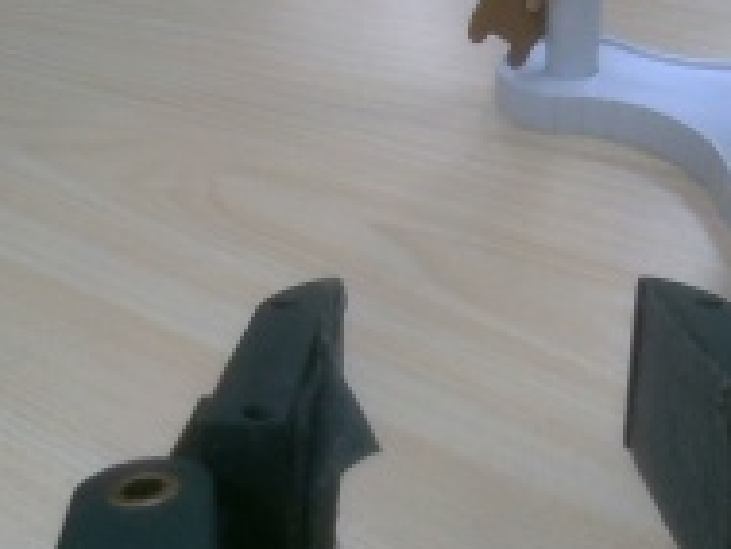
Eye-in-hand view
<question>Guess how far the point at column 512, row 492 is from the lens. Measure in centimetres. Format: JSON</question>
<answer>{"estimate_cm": 18.4}</answer>
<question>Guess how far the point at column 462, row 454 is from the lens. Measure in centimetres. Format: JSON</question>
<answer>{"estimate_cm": 19.5}</answer>
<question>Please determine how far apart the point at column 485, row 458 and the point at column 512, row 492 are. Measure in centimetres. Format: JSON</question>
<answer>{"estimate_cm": 1.1}</answer>
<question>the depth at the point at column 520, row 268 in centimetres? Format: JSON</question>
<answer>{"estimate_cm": 24.6}</answer>
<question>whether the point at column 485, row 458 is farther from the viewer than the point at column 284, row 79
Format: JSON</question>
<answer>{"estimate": false}</answer>
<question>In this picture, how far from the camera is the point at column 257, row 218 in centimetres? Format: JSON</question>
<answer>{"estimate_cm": 28.1}</answer>
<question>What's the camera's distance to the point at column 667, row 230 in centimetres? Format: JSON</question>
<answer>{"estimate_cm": 25.3}</answer>
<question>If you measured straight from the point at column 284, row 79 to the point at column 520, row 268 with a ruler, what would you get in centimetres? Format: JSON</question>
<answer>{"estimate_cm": 16.3}</answer>
